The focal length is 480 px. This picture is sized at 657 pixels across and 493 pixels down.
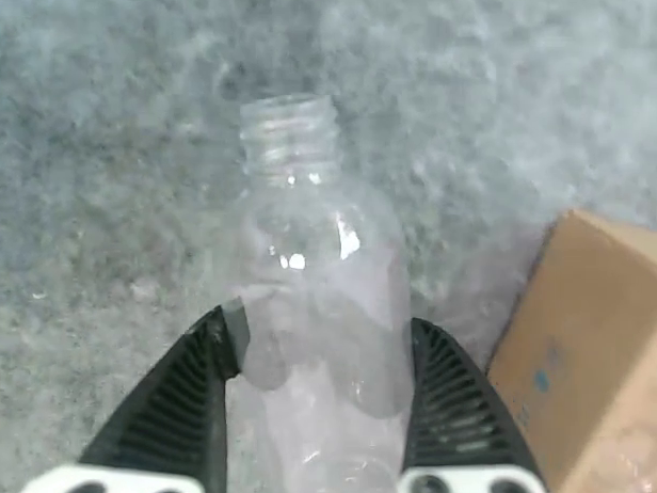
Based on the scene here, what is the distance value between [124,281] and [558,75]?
15.1 cm

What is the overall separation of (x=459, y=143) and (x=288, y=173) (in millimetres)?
57

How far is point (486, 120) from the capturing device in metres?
0.15

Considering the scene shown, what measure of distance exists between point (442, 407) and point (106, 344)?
0.379ft

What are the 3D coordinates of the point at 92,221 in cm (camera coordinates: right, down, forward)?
(-7.2, -0.8, 14.7)

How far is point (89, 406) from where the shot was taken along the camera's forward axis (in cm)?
16.7

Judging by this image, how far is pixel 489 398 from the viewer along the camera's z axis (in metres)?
0.10

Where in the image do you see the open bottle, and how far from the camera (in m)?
(309, 239), 0.139 m

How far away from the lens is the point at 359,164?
15.1 cm

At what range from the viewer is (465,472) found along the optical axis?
79 mm

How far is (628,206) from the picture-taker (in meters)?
0.17

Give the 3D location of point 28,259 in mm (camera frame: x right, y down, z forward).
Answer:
(-92, 4, 149)

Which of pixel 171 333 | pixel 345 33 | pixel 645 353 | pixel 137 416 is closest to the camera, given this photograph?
pixel 137 416

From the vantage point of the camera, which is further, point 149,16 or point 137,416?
point 149,16

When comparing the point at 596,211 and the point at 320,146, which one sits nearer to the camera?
the point at 320,146

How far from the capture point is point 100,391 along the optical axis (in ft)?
0.54

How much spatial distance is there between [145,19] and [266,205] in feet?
0.19

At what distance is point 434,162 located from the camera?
0.15 m
